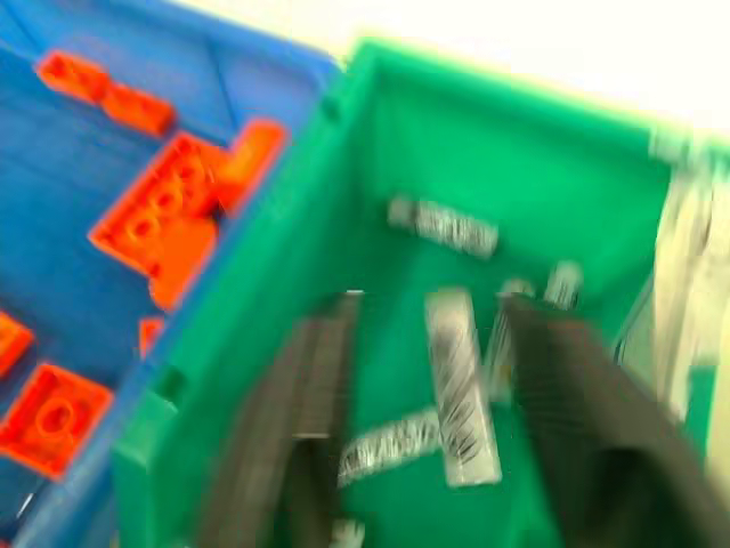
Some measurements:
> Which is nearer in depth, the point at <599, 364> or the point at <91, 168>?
the point at <599, 364>
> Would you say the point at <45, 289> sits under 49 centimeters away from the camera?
yep
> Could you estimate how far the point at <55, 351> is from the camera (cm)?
19.4 centimeters
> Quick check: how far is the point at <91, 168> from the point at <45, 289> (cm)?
7.5 centimeters
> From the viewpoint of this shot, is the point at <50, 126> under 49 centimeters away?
yep
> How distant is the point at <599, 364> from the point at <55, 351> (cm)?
21.2 centimeters
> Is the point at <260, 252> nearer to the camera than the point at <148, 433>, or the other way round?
the point at <148, 433>
